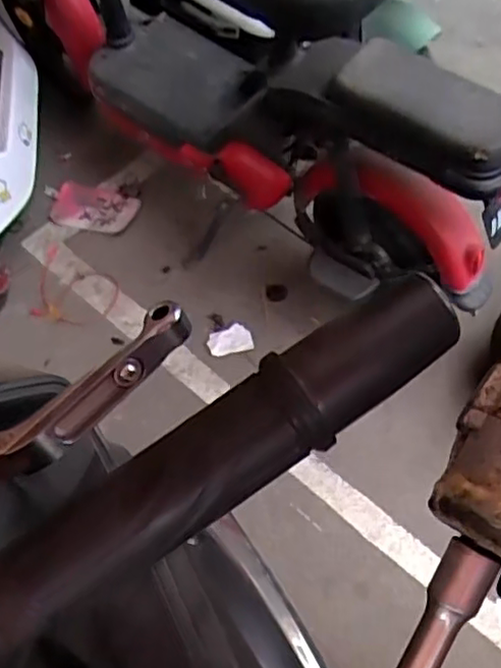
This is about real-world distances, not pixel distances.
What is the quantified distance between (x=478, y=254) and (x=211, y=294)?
542 millimetres

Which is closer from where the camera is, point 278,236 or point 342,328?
point 342,328

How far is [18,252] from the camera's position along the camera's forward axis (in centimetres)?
136.2

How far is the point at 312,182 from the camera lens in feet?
4.339

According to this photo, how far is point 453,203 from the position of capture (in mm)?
1037

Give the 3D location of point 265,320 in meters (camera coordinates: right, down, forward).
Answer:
(0.031, -0.026, 1.389)

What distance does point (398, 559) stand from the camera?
1.173 m

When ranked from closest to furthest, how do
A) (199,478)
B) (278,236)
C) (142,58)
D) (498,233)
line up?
1. (199,478)
2. (498,233)
3. (142,58)
4. (278,236)

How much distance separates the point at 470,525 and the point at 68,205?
1354mm

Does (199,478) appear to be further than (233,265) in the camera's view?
No

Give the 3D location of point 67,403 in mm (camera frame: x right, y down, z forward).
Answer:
(-69, 27, 257)

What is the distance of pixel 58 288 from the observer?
137.7 cm

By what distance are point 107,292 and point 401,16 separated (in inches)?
28.57

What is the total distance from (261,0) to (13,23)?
25.29 inches

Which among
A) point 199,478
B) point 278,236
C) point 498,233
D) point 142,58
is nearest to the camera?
point 199,478

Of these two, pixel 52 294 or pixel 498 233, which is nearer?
pixel 498 233

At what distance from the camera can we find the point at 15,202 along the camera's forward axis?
4.104ft

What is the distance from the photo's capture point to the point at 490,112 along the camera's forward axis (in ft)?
3.100

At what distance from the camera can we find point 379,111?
0.964m

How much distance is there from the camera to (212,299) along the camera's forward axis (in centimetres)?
140.2

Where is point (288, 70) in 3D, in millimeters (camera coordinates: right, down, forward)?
(59, -389, 1059)

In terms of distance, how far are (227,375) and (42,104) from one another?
656 mm

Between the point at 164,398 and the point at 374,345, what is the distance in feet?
3.680
